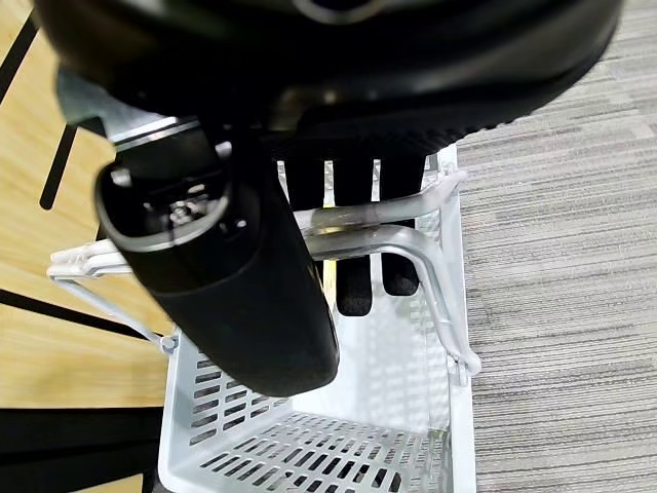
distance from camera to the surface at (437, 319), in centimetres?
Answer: 10.9 cm or so.
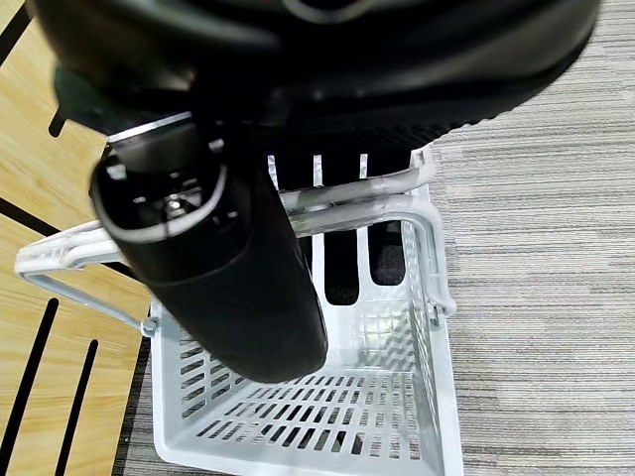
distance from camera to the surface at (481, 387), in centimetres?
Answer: 53.9 cm or so.
